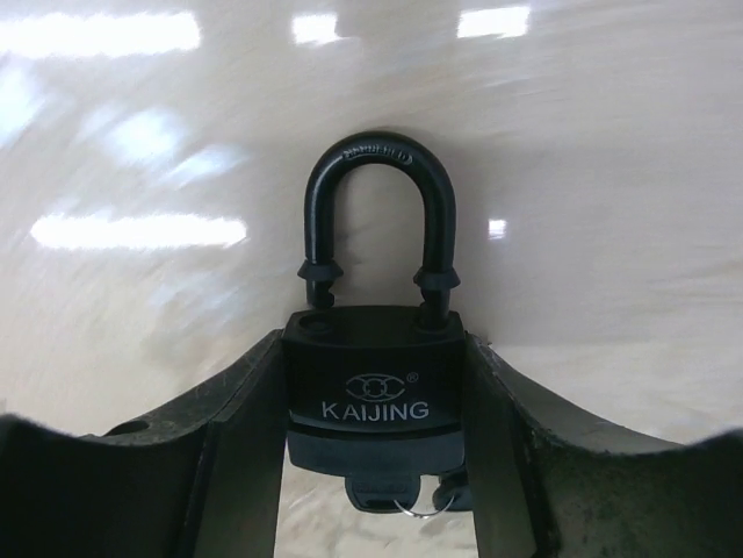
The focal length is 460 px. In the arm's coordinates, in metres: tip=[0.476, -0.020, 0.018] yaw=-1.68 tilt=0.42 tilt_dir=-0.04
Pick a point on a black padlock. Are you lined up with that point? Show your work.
Black padlock: at (374, 385)
Going straight down, the gripper lands at: (376, 341)
Error right in the picture ≈ 0.000 m
Error up in the picture ≈ 0.000 m
Picture right, in the arm's axes = (cos(yaw), sin(yaw)) = (cos(-1.68), sin(-1.68)) = (-0.109, -0.994)
Picture up, in the arm's axes = (-sin(yaw), cos(yaw)) = (0.994, -0.109)
Move = error right × picture right + error up × picture up = 0.000 × (-0.109, -0.994) + 0.000 × (0.994, -0.109) = (0.000, 0.000) m
New position = tip + move = (0.476, -0.020) + (0.000, 0.000) = (0.476, -0.020) m
Distance to move = √(0.000² + 0.000²) = 0.000 m
Lined up (within 0.02 m)? 0.000 < 0.02, so yes
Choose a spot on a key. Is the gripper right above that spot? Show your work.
Key: at (389, 499)
Going straight down, the gripper lands at: (376, 341)
Error right in the picture ≈ 0.005 m
Error up in the picture ≈ -0.049 m
Picture right, in the arm's axes = (cos(yaw), sin(yaw)) = (cos(-1.68), sin(-1.68)) = (-0.109, -0.994)
Picture up, in the arm's axes = (-sin(yaw), cos(yaw)) = (0.994, -0.109)
Move = error right × picture right + error up × picture up = 0.005 × (-0.109, -0.994) + (-0.049) × (0.994, -0.109) = (-0.049, 0.000) m
New position = tip + move = (0.476, -0.020) + (-0.049, 0.000) = (0.427, -0.020) m
Distance to move = √((-0.049)² + 0.000²) = 0.049 m
Lined up (within 0.02 m)? 0.049 ≥ 0.02, so no
